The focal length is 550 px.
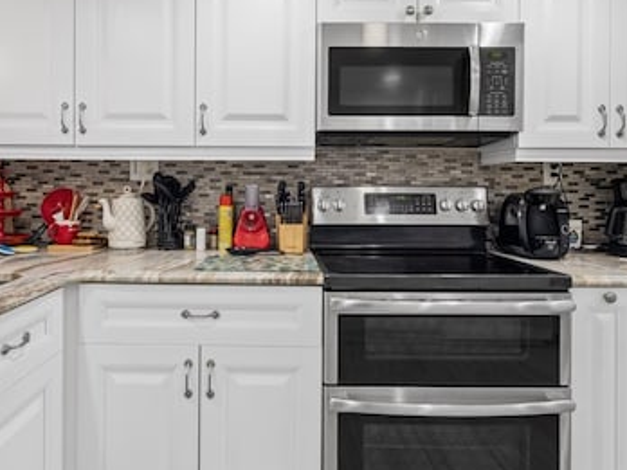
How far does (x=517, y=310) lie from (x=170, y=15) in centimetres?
159

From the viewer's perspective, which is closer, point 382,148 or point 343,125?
point 343,125

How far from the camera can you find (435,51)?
2025 millimetres

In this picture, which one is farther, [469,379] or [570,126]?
[570,126]

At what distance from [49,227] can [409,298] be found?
1521mm

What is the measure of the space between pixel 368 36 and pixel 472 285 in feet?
3.15

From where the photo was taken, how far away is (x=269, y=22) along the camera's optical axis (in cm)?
201

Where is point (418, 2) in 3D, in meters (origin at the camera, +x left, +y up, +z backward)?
(-0.39, 0.88, -2.04)

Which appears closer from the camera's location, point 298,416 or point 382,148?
point 298,416

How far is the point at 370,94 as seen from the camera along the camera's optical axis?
6.64ft

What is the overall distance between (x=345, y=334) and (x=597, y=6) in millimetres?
1552

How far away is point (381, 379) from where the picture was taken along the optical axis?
1775 mm

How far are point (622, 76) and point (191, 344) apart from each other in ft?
6.09

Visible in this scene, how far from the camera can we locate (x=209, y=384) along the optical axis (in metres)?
1.78

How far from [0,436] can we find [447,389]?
125 cm

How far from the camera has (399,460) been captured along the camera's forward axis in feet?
5.88

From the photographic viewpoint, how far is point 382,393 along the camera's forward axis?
1.77 metres

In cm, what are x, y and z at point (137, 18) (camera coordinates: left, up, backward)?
(67, 83, -200)

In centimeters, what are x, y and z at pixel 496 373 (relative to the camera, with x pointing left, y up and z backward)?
(-56, -42, -179)

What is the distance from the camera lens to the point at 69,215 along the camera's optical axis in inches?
89.5

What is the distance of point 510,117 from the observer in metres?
2.06
